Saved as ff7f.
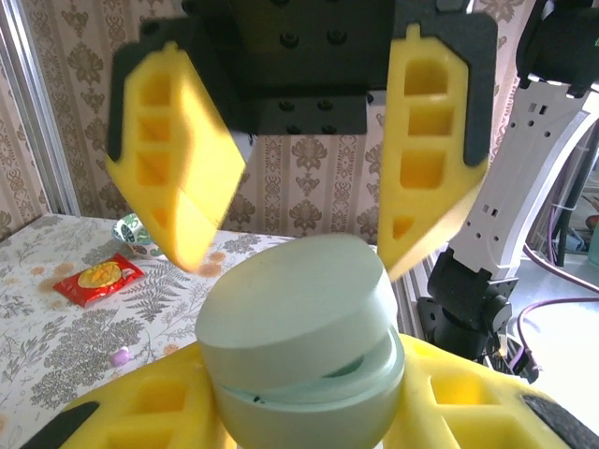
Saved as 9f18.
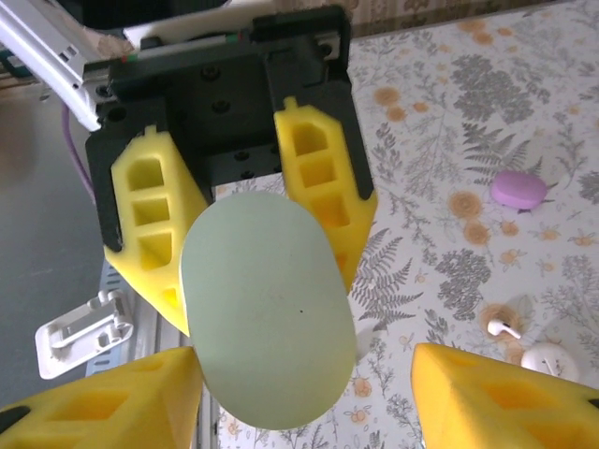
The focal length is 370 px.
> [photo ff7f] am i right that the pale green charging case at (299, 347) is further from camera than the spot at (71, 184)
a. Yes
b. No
b.
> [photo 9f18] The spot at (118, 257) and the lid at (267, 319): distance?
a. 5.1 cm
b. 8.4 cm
a.
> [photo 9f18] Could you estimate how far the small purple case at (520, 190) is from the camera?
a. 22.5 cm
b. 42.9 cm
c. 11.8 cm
b.
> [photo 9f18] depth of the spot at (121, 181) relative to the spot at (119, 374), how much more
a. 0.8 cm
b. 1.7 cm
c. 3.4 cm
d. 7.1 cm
c.
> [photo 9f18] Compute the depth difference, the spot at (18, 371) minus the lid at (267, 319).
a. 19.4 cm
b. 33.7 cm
b.
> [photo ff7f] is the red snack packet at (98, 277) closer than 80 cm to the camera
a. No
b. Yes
b.
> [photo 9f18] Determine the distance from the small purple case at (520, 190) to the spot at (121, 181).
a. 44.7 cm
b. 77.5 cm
a.
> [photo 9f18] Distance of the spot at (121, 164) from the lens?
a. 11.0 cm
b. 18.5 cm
a.
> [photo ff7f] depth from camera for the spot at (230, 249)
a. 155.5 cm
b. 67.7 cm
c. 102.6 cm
b.
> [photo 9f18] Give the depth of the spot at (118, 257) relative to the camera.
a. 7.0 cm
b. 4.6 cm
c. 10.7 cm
c.
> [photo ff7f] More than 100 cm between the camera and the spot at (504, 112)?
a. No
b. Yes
a.
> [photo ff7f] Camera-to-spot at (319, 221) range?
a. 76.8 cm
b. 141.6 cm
a.
